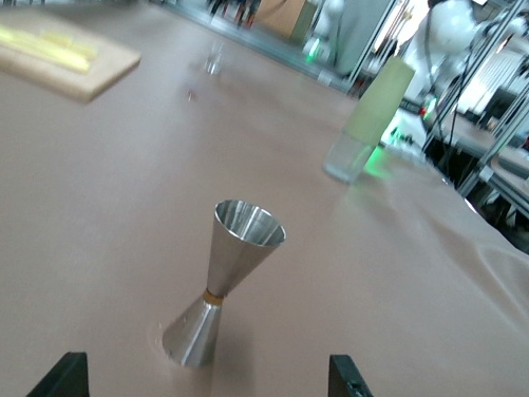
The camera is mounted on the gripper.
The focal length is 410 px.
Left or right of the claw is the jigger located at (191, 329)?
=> Looks like left.
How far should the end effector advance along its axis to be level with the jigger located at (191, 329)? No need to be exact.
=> The jigger located at (191, 329) is 5 in ahead.
